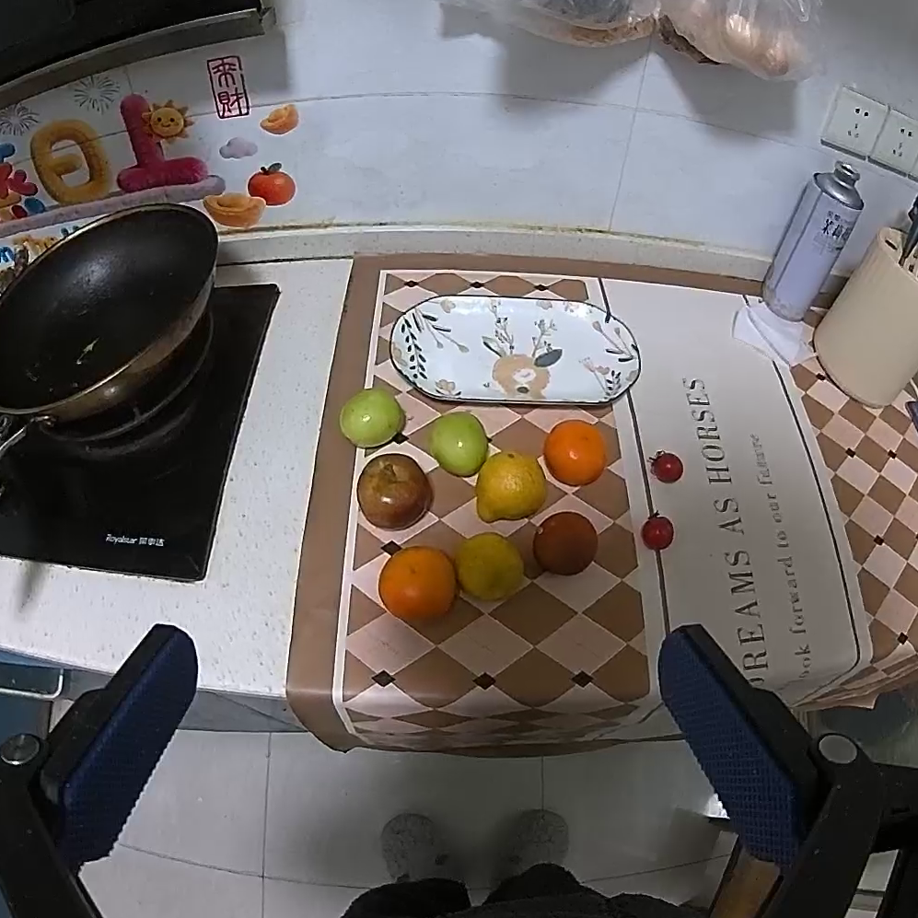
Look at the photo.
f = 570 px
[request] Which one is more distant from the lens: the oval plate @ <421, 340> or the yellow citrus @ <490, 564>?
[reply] oval plate
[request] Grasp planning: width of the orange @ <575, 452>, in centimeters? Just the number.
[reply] 6.3
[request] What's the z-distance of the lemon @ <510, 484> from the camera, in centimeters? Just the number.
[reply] 48.8
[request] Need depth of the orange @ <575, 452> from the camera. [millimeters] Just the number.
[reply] 514
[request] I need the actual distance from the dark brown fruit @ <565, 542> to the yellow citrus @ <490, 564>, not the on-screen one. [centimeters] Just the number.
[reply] 6.9
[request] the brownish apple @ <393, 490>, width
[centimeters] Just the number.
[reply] 6.5
